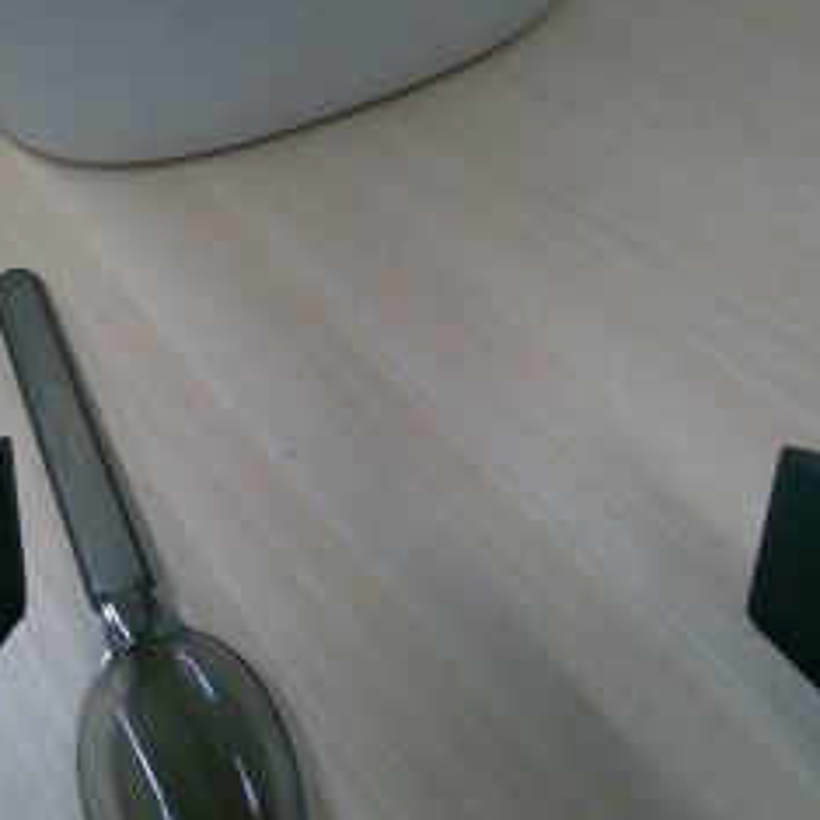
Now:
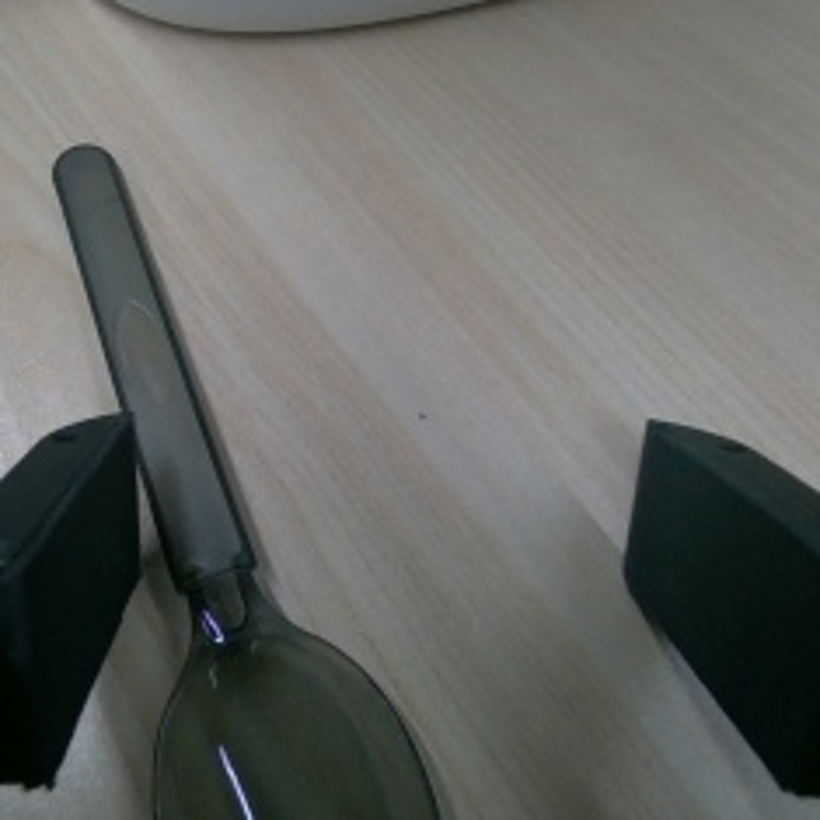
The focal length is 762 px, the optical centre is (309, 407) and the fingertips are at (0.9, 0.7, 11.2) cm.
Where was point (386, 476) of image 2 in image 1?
[263, 505]
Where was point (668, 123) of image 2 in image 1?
[487, 197]
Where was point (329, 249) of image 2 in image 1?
[213, 329]
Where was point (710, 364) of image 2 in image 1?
[521, 388]
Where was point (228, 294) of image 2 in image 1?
[133, 375]
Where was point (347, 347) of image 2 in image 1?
[228, 405]
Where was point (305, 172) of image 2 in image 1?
[193, 270]
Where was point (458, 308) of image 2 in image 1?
[317, 365]
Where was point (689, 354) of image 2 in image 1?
[504, 381]
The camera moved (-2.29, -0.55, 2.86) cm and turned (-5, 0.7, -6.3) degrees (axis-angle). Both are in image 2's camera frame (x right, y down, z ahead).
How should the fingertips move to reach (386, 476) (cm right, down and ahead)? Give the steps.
Match in image 1: (263, 505)
Lens distortion: small
Corrected for the turn = (263, 505) rotated by (5, -0.7, 6.3) degrees = (247, 432)
Disparity in x = 247 - 386 = -139 px
Pixels from centre = 247 - 309 = -62 px
Depth = (focal length * move right - pixels from centre * move ahead) / disparity = (762 * (-2.29) - (-62) * 2.86) / (-139) = (-1744.98 - (-177.32)) / (-139) = -1567.66 / (-139) = 11.3 cm
Right of the camera = (x - centre x) * depth / focal length = (386 - 309) * 11.3 / 762 = 1.1 cm
Down from the camera = (y - centre y) * depth / focal length = (476 - 407) * 11.3 / 762 = 1.0 cm
From the fingertips = (right, down, depth) - fingertips = (1.1, 1.0, 11.3) - (0.9, 0.7, 11.2) = (0.2, 0.3, 0.1) cm
Would the fingertips close on that exact spot? yes
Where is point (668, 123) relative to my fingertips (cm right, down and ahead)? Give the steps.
Match in image 1: (487, 197)
Lens distortion: small
Corrected for the turn = (487, 197) rotated by (5, -0.7, 6.3) degrees = (508, 145)
Disparity in x = 508 - 668 = -160 px
Pixels from centre = 508 - 309 = 199 px
Depth = (focal length * move right - pixels from centre * move ahead) / disparity = (762 * (-2.29) - 199 * 2.86) / (-160) = (-1744.98 - 569.14) / (-160) = -2314.12 / (-160) = 14.5 cm
Right of the camera = (x - centre x) * depth / focal length = (668 - 309) * 14.5 / 762 = 6.8 cm
Down from the camera = (y - centre y) * depth / focal length = (123 - 407) * 14.5 / 762 = -5.4 cm
From the fingertips = (right, down, depth) - fingertips = (6.8, -5.4, 14.5) - (0.9, 0.7, 11.2) = (5.9, -6.1, 3.3) cm
Would the fingertips close on that exact spot? no
